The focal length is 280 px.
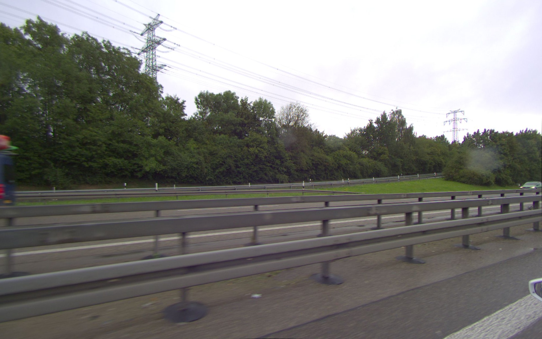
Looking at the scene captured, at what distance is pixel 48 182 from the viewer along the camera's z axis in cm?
1179

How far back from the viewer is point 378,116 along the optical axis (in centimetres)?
7304

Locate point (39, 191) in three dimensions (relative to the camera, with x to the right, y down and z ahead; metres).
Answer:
(-9.77, 0.81, 11.64)

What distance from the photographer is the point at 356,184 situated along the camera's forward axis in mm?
41348

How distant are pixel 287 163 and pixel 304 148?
653 cm

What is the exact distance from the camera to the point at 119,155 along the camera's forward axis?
110ft

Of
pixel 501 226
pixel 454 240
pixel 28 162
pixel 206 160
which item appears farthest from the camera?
pixel 206 160

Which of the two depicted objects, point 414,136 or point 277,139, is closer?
point 277,139

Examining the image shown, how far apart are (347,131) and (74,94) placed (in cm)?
6340

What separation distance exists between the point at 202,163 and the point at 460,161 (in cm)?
5258

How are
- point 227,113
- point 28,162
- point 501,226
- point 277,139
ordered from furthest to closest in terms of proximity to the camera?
point 277,139, point 227,113, point 28,162, point 501,226

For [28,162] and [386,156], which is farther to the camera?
[386,156]

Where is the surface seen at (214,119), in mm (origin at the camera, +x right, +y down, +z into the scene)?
(-9415, -8107, 44634)

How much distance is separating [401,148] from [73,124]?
72.1 metres

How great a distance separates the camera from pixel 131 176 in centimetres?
3415

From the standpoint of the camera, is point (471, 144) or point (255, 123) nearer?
point (255, 123)

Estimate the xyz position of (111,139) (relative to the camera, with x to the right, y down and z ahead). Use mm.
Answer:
(-17705, -3390, 30512)

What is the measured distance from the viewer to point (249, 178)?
44.1m

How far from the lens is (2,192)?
435 inches

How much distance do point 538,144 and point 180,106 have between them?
3603 inches

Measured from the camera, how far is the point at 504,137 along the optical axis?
226 ft

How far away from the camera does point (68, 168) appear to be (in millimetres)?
12250

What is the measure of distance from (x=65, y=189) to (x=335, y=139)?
5267 cm
